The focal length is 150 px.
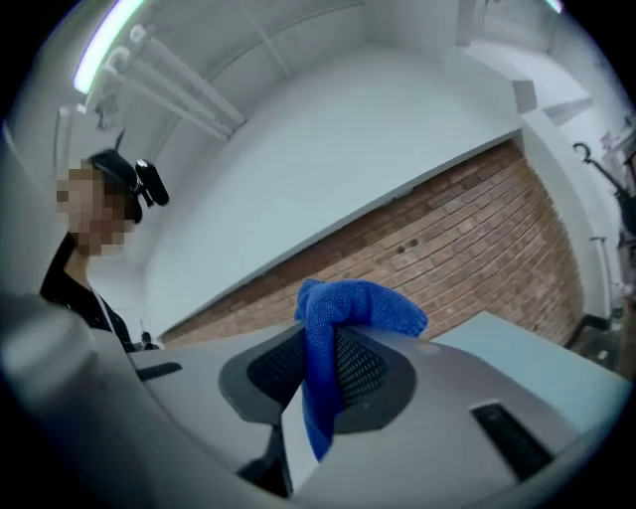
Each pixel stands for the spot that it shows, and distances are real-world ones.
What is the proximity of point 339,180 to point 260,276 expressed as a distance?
0.760 m

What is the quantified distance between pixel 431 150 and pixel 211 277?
5.105ft

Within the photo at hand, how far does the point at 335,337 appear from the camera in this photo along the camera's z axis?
0.310 ft

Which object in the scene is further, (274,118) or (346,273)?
(274,118)

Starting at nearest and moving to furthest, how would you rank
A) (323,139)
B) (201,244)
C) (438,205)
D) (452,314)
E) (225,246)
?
1. (452,314)
2. (438,205)
3. (323,139)
4. (225,246)
5. (201,244)

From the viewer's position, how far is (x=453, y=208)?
577 mm

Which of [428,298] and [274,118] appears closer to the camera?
[428,298]

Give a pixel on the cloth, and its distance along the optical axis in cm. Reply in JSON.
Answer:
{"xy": [322, 338], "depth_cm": 9.2}

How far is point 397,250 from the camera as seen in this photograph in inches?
26.27

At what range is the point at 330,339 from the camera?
0.093m

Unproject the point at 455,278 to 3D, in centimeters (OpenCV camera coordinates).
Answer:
(62.1, 13.3, 54.5)

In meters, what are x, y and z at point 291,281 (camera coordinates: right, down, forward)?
(-0.167, 0.188, 0.863)

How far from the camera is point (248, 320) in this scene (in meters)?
0.970

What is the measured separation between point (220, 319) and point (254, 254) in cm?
82.6

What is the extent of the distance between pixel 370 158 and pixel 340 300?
0.739 metres

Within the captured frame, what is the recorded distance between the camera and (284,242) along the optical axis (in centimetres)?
74.6

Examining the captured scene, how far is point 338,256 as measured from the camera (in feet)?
2.537

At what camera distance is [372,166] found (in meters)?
0.620
